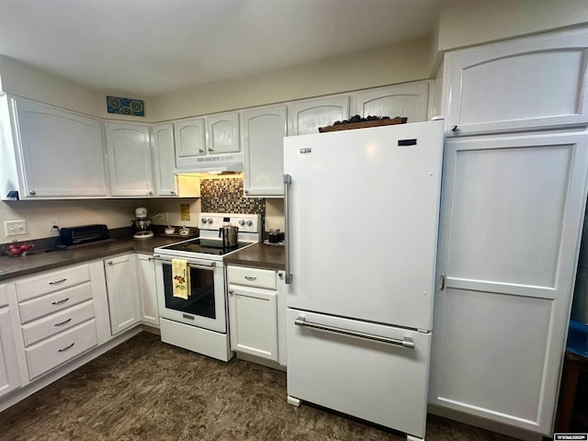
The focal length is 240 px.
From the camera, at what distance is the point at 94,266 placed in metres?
2.00

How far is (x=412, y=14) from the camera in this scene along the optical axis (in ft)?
4.52

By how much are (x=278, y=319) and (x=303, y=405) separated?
0.57 meters

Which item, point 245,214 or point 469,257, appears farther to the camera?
point 245,214

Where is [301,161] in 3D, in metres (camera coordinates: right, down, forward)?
(0.04, -0.34, 1.39)

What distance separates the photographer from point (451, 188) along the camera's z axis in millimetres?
1320

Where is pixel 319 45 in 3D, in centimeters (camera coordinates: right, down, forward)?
(17, -120, 167)

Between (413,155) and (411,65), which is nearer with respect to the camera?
(413,155)

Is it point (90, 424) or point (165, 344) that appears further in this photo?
point (165, 344)

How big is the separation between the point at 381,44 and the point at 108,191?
8.80 ft

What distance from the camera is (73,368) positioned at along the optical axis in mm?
1940

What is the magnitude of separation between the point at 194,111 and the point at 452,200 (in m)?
2.26

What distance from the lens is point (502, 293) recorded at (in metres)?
1.29

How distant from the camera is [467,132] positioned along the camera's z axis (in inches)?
50.2

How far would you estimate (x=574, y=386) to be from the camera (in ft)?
4.01

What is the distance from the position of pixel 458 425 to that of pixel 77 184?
339 centimetres

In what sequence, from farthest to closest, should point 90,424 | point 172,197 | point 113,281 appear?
point 172,197, point 113,281, point 90,424

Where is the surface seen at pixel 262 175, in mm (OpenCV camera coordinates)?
(-275, -394, 2115)

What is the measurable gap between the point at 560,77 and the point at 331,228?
1273 mm

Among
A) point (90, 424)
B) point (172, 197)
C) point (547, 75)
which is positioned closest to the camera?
point (547, 75)

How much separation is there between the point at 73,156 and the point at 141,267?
1.13m

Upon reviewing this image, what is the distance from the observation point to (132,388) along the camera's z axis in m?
1.76

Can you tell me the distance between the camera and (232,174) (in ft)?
8.25
